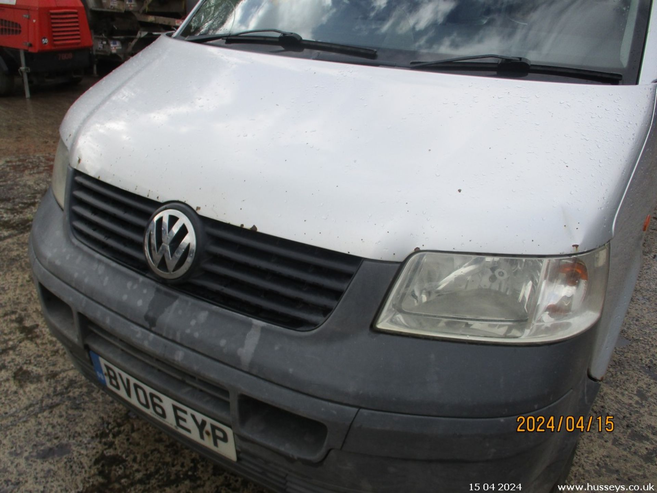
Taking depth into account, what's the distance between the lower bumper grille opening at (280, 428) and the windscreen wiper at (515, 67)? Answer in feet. 3.5
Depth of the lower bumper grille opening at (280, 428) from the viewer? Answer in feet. 6.0
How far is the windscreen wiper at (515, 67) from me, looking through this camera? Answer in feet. 7.1
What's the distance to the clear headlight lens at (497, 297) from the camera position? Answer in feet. 5.8
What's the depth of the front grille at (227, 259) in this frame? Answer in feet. 6.2
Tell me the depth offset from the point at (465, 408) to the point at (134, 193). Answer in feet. 1.1
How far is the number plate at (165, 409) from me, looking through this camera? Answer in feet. 6.5
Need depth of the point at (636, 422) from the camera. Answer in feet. 8.7
